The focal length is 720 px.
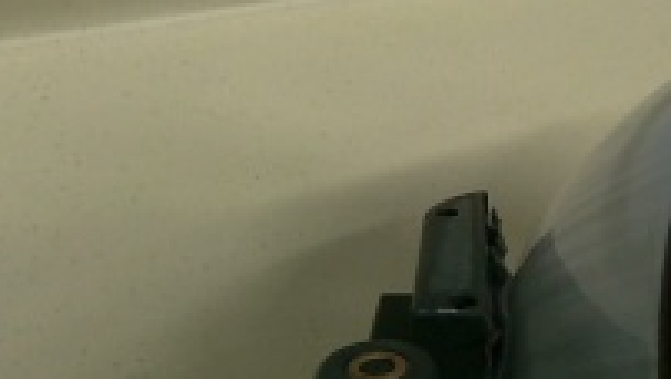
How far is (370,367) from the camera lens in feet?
0.245

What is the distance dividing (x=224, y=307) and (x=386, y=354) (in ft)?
0.196

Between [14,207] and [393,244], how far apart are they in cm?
6.6

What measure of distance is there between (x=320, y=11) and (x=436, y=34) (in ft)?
0.093

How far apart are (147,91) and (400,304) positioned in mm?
78

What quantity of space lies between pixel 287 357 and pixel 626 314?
6.9 cm

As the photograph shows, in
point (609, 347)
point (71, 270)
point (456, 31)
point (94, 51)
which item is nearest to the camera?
point (609, 347)

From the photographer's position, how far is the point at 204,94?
0.495ft

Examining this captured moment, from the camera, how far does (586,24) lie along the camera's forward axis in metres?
0.193

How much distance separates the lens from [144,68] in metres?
0.150

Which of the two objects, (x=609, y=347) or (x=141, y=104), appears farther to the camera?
(x=141, y=104)

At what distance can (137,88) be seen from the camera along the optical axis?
0.485ft

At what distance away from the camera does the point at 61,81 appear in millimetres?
144

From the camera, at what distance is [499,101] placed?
0.559 ft

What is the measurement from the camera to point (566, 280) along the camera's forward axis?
86 millimetres

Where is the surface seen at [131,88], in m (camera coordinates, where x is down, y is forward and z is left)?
(-0.019, 0.147, 0.037)

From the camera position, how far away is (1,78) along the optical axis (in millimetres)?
142

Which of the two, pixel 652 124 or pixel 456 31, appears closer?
pixel 652 124

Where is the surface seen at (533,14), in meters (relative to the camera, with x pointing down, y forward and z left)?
(-0.047, 0.189, -0.053)

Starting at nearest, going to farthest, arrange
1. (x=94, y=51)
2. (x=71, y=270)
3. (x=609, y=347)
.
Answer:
(x=609, y=347), (x=71, y=270), (x=94, y=51)

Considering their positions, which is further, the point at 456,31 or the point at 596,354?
the point at 456,31

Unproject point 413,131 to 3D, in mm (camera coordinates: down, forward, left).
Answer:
(-13, 159, -18)

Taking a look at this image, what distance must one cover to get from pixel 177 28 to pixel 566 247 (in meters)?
0.099
